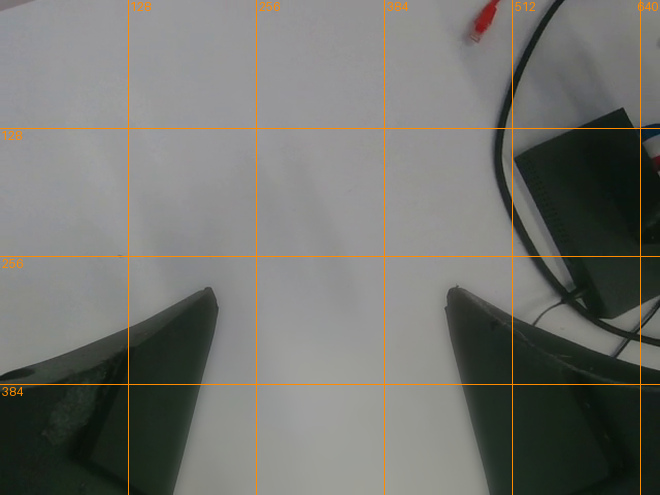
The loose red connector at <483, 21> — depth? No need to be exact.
~36 centimetres.
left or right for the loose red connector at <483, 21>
Right.
